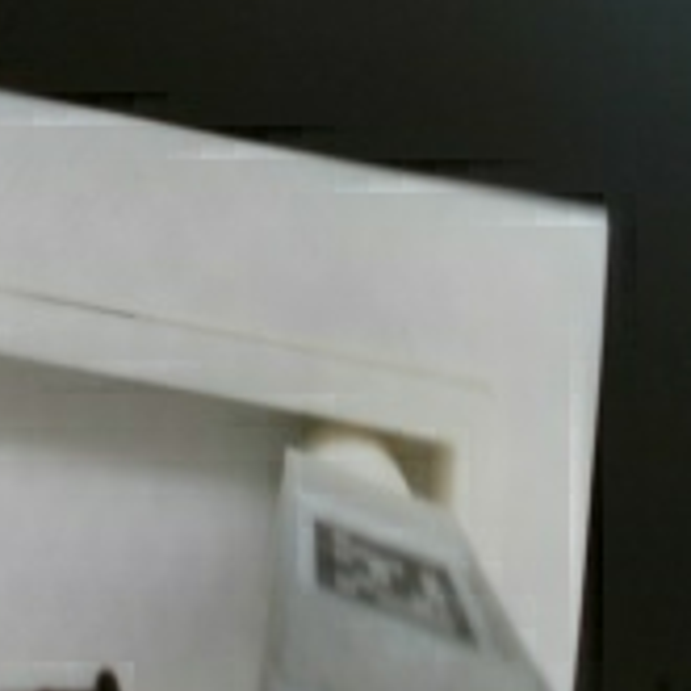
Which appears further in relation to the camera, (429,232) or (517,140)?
(517,140)

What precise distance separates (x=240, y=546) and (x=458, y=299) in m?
0.06

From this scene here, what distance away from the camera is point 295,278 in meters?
0.12

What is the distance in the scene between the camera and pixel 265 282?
0.12 m

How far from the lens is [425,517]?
0.12 metres

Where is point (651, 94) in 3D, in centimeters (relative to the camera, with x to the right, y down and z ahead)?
(7.1, -3.3, 15.6)

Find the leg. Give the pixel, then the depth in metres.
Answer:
(391, 588), 0.084 metres

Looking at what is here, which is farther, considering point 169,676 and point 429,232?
point 169,676

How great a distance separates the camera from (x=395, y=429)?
0.13 meters

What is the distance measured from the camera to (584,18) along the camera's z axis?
154 mm

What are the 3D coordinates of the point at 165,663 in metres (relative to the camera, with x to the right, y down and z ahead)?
(-0.043, 0.042, 0.155)

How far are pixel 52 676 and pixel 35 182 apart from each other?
69mm

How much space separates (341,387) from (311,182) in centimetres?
2.2

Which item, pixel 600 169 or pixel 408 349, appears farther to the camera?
pixel 600 169

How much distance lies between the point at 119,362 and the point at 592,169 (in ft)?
0.35

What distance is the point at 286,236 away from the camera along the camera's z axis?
124 millimetres

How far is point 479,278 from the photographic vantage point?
4.97 inches

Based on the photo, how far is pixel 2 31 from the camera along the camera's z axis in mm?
149
